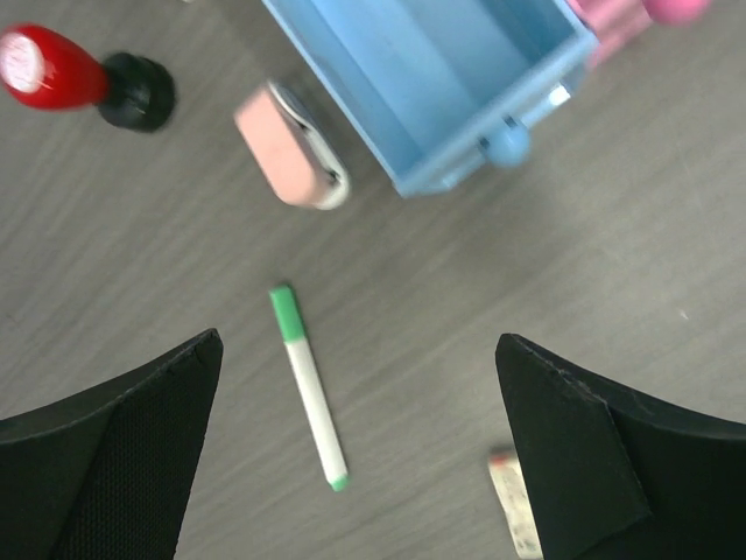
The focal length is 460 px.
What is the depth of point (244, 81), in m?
0.248
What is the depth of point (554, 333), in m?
0.224
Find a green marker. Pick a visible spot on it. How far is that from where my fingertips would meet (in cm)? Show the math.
Where the fingertips would meet: at (363, 338), depth: about 14.9 cm
Green marker: at (283, 298), depth: about 25.6 cm
Forward = object depth - fingertip depth = 25.6 - 14.9 = 10.7 cm
Right of the fingertips: about -4.7 cm
Down from the fingertips: about -1.0 cm
Straight-line distance = sqrt(forward^2 + right^2 + down^2) = sqrt(10.7^2 + (-4.7)^2 + (-1.0)^2) = 11.7 cm
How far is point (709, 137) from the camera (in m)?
0.191
